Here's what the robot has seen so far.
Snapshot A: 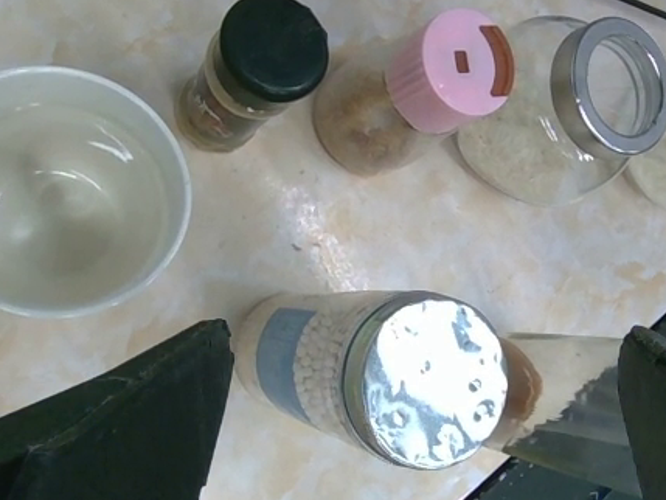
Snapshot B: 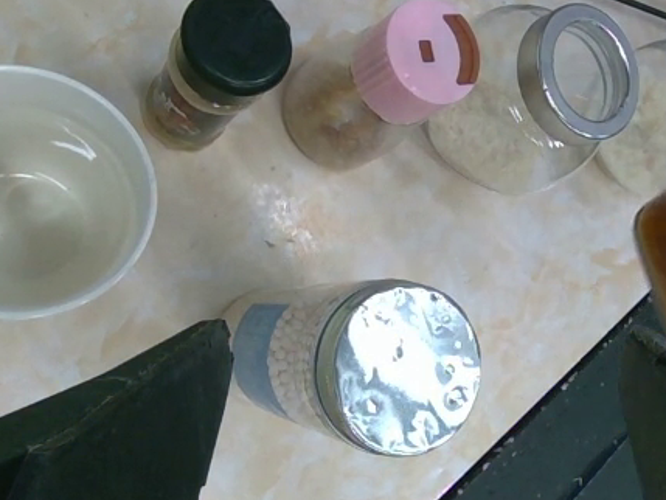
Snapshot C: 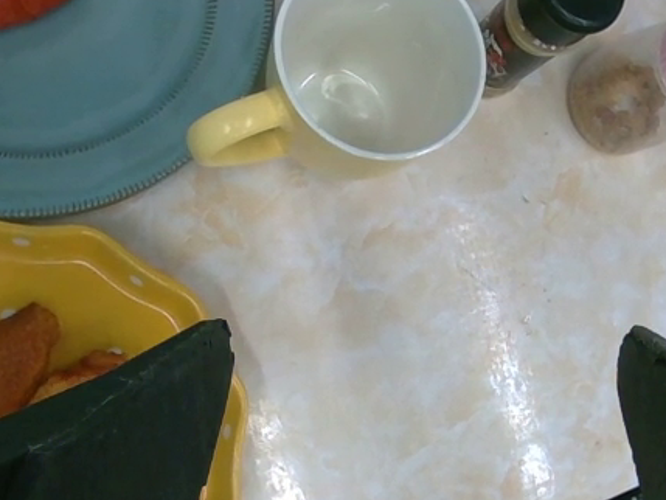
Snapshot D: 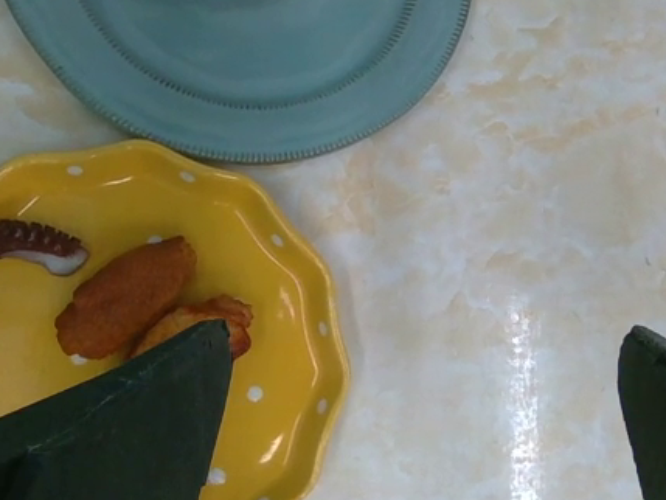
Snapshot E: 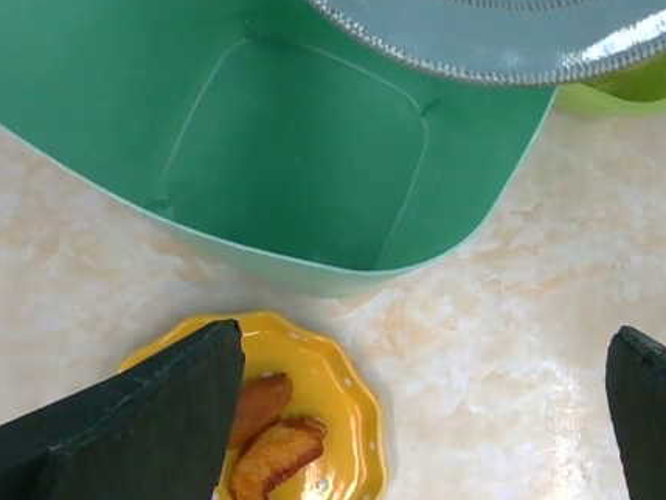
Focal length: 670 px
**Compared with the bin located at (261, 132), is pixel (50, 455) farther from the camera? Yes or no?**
No

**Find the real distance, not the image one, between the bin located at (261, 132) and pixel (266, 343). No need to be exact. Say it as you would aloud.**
One hundred fifty-six millimetres

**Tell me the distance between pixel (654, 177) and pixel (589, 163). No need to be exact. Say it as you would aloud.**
Fifty-seven millimetres

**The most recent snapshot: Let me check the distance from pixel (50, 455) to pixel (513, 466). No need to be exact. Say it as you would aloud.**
Four hundred forty-eight millimetres

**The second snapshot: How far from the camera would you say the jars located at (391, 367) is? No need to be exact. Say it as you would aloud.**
Two hundred fourteen millimetres

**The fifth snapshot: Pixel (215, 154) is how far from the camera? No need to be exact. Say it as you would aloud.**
Five hundred four millimetres

